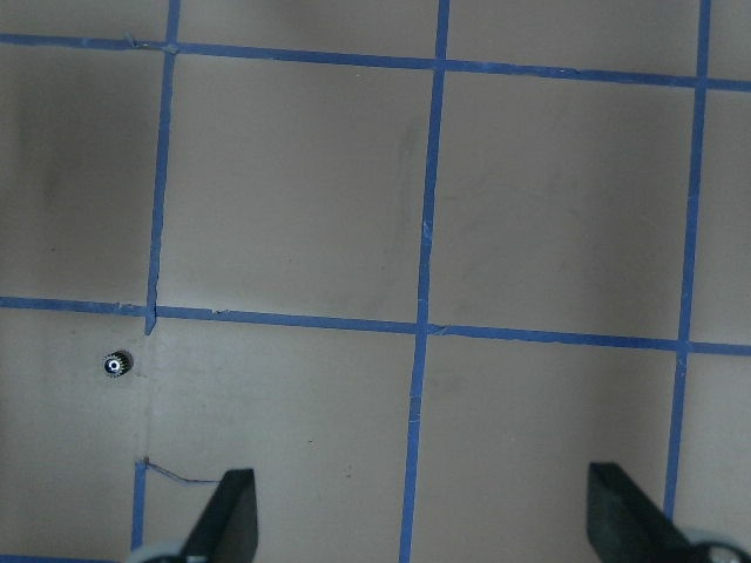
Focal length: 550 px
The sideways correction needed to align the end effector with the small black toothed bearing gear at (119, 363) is 24.5 centimetres left.
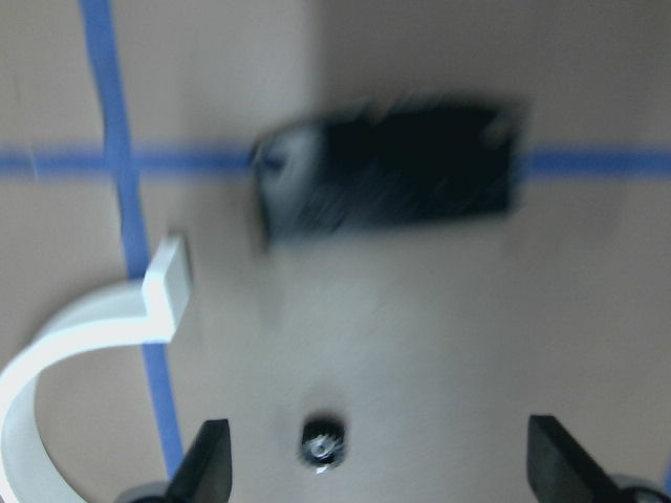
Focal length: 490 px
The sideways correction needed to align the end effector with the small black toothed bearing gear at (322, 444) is 2.2 centimetres left.
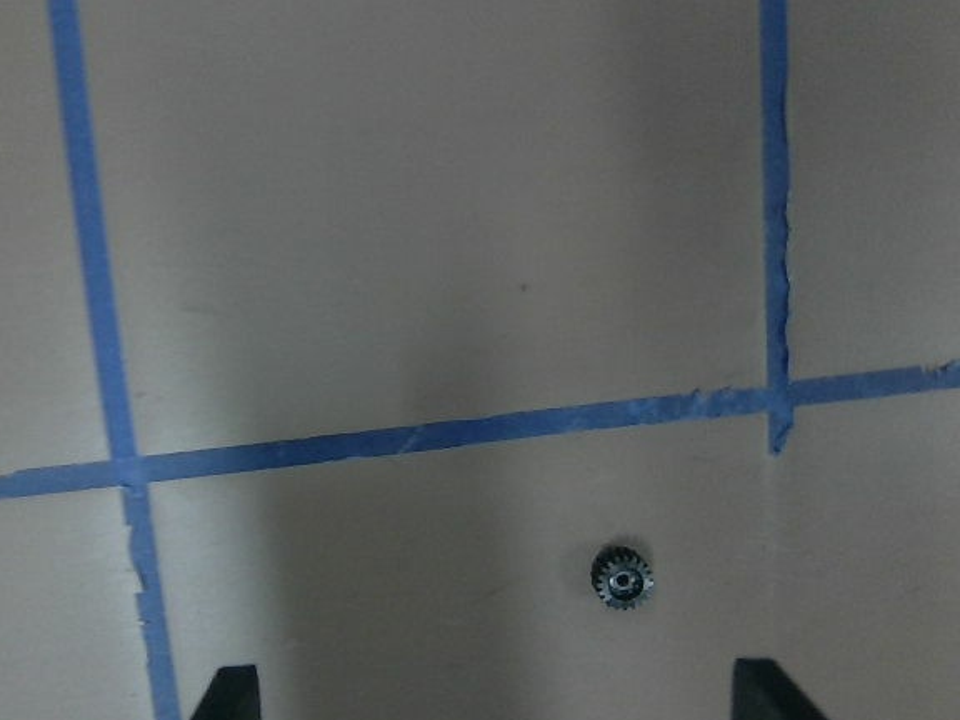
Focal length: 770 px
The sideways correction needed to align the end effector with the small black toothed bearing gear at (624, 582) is 6.0 centimetres right.
